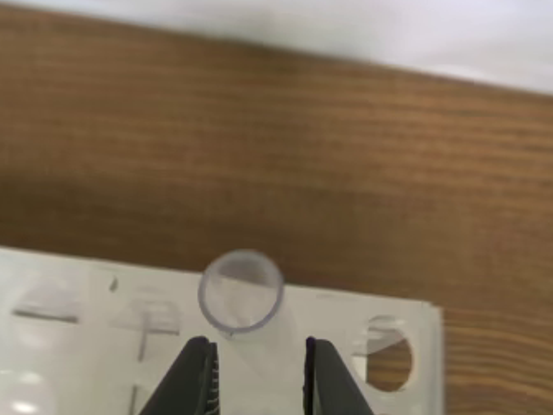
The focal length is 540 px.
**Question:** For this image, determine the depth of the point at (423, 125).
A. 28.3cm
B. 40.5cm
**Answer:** A

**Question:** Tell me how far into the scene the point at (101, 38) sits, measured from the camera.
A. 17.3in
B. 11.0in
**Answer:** B

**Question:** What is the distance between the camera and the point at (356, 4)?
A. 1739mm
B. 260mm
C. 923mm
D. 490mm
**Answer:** B

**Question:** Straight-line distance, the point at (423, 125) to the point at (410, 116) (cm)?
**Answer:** 0.9cm.

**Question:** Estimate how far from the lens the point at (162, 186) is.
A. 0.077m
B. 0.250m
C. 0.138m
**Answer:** B

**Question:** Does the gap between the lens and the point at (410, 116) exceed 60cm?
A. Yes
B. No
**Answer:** B

